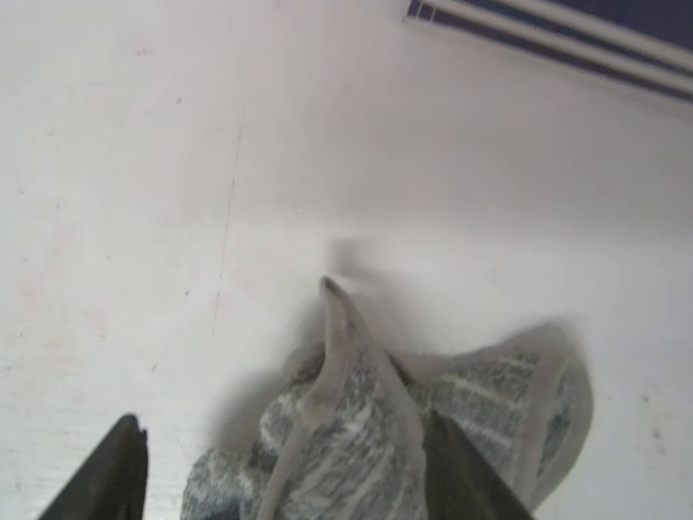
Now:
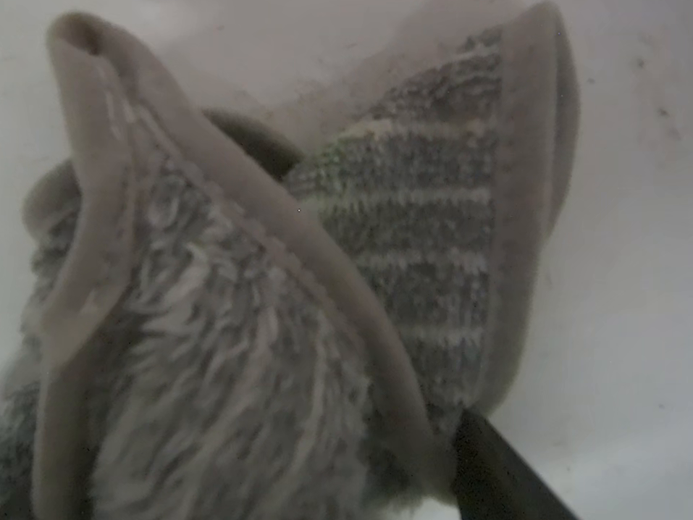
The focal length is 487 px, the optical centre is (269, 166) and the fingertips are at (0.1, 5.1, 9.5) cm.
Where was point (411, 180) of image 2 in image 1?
[472, 418]
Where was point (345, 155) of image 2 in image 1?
[437, 389]
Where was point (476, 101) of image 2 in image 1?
[513, 391]
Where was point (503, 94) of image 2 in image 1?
[527, 394]
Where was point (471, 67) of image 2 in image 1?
[516, 371]
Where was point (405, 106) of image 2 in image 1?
[476, 376]
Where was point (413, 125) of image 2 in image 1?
[478, 388]
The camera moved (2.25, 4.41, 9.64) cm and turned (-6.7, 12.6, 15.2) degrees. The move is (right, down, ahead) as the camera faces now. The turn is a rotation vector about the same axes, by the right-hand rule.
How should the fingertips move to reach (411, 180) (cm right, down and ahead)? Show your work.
Same point in image 1: (472, 418)
Lens distortion: small, but non-square pixels can throw off triangulation
Estimated depth ≈ 8.5 cm
Right of the camera = (x - centre x) * depth / focal length = (411 - 269) * 8.5 / 487 = 2.5 cm
Down from the camera = (y - centre y) * depth / focal length = (180 - 166) * 8.5 / 487 = 0.2 cm
From the fingertips = (right, down, depth) - fingertips = (2.5, 0.2, 8.5) - (0.1, 5.1, 9.5) = (2.4, -4.9, -1.0) cm
Between the fingers? no
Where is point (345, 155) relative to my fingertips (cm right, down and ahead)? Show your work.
Same point in image 1: (437, 389)
Lens distortion: small, but non-square pixels can throw off triangulation
Estimated depth ≈ 8.6 cm
Right of the camera = (x - centre x) * depth / focal length = (345 - 269) * 8.6 / 487 = 1.3 cm
Down from the camera = (y - centre y) * depth / focal length = (155 - 166) * 8.6 / 487 = -0.2 cm
From the fingertips = (right, down, depth) - fingertips = (1.3, -0.2, 8.6) - (0.1, 5.1, 9.5) = (1.2, -5.3, -0.9) cm
Between the fingers? no
